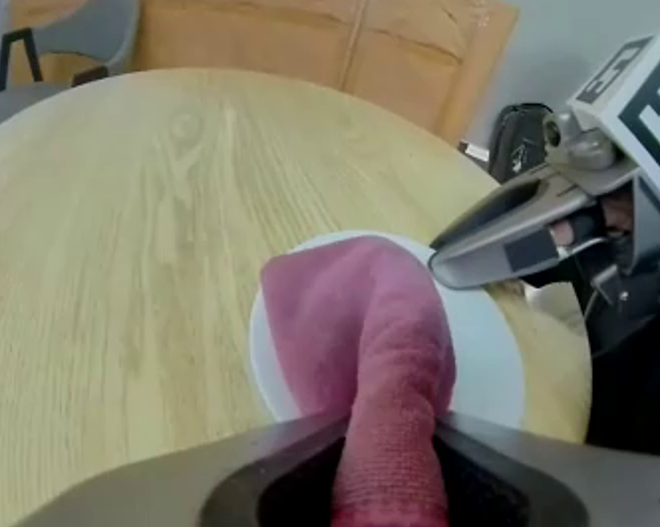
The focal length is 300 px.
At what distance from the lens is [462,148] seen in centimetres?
113.2

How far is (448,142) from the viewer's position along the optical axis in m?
0.87

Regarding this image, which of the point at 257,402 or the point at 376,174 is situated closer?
the point at 257,402

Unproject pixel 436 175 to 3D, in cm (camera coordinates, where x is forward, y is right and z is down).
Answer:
(32.5, 12.2, -10.3)

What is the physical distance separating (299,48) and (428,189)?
0.78 meters

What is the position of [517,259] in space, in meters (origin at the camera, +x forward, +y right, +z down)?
(0.150, 0.107, -0.002)

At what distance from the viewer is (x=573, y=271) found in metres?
0.19

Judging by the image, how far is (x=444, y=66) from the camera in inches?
28.89

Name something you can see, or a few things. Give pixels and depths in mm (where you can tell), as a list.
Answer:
- white plate (497,356): 157 mm
- pink cloth (366,343)

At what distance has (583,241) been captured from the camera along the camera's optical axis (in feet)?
0.43

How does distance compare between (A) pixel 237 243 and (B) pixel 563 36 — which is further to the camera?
(B) pixel 563 36

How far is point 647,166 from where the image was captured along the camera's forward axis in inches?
3.35

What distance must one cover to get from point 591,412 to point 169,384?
0.852ft

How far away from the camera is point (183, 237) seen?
0.18 metres

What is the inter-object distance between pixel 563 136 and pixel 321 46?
0.87 metres

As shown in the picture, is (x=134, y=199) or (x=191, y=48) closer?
(x=134, y=199)

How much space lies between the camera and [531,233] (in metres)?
0.14

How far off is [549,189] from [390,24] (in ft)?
2.75
